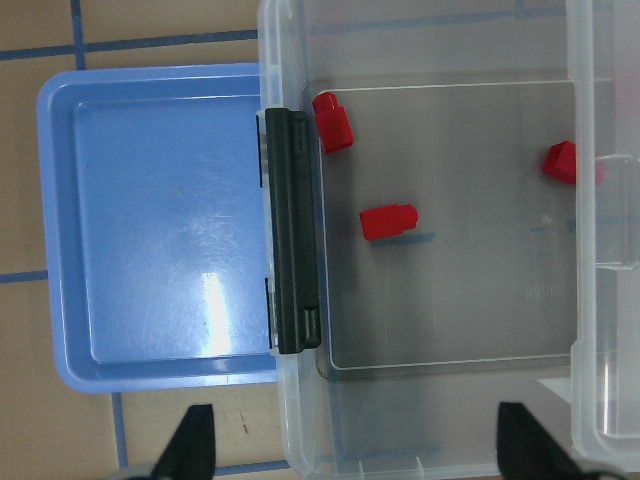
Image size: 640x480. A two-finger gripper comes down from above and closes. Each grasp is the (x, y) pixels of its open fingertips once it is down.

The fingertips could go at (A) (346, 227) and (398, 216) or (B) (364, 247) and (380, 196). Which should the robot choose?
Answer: B

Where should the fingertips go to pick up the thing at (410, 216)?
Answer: [[382, 197], [391, 244]]

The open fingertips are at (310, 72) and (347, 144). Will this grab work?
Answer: No

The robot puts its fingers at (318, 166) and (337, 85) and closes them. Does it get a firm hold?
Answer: Yes

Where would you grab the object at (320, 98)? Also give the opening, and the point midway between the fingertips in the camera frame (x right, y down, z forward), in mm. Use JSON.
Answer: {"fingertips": [[319, 88], [339, 162]], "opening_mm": 82, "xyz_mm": [6, -123, 498]}

